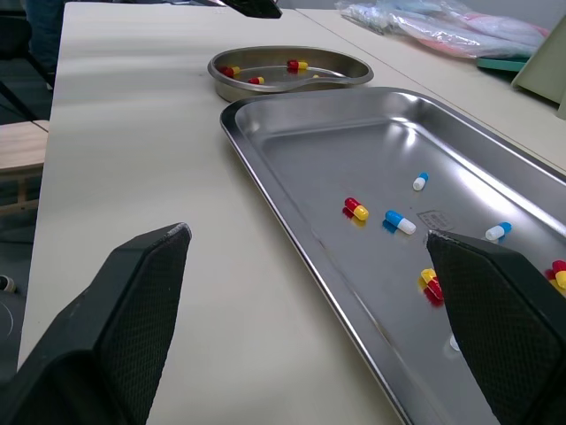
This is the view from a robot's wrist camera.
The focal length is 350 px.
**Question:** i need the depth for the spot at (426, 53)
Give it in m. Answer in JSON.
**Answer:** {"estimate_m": 0.555}

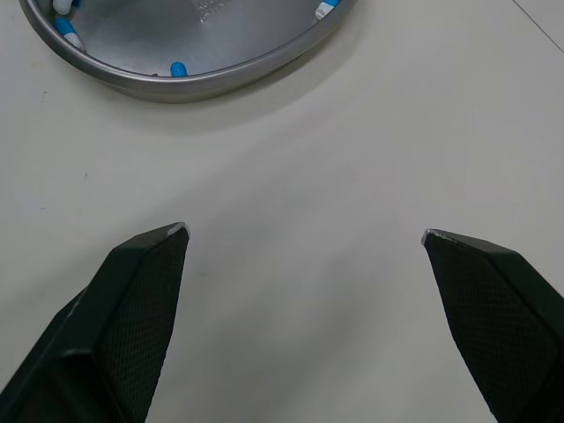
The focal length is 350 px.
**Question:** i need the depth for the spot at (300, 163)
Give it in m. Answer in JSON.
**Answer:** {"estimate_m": 0.168}

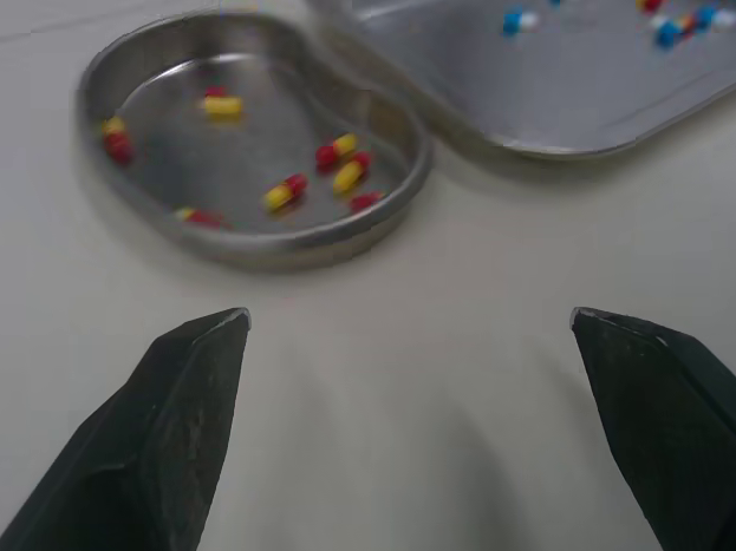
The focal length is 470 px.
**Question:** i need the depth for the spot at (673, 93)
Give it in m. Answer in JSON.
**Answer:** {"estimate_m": 0.212}

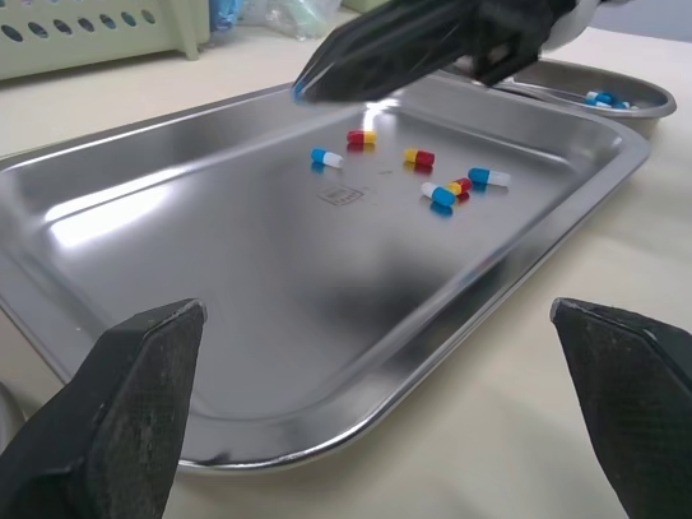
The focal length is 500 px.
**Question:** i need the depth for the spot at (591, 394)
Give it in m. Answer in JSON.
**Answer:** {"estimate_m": 0.085}

